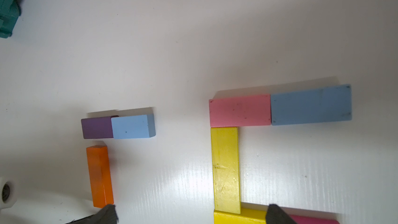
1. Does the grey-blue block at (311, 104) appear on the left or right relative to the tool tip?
right
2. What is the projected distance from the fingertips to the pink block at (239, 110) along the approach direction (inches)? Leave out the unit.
3.5
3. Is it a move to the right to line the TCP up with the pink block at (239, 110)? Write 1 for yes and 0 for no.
1
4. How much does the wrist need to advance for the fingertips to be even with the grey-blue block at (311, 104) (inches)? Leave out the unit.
2.8
